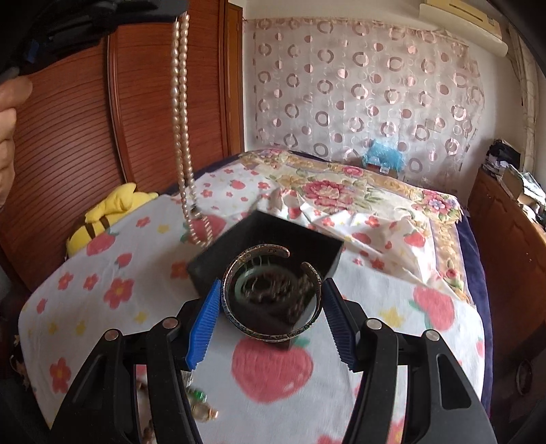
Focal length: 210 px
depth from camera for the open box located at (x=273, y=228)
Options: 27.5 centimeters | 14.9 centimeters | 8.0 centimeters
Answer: 27.5 centimeters
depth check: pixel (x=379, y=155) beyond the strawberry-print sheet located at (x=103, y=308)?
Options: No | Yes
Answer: Yes
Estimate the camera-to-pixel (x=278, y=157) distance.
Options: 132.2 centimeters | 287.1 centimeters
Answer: 132.2 centimeters
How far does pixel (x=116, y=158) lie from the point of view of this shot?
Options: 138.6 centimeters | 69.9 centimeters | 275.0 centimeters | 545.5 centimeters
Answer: 69.9 centimeters
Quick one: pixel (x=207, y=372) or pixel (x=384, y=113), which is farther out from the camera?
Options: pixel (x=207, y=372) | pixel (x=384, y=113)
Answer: pixel (x=384, y=113)
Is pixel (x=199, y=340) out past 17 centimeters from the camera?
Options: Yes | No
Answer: No
